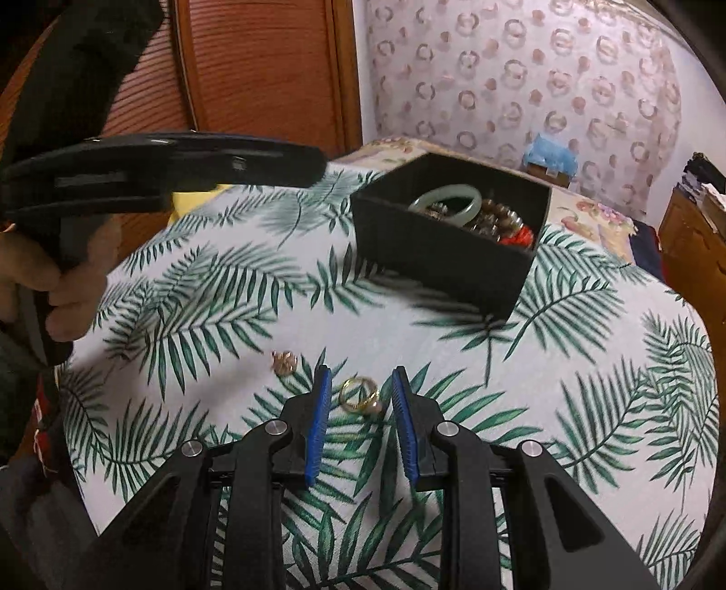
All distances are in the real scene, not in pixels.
The distance from the spot at <335, 530> to the spot at <423, 383> is 9.1cm.
The distance from the spot at <223, 247> to the spot at <145, 361> is 14.2cm.
The distance from the spot at <469, 77> to the spot at <566, 340> is 205.7cm.
Of the spot at <526, 383> and the spot at <469, 77>, nearest the camera position is the spot at <526, 383>.
The distance between the lens and the spot at <145, 361> is 16.9cm.
Of the spot at <566, 340> and the spot at <223, 247>, the more remote from the camera is the spot at <223, 247>.
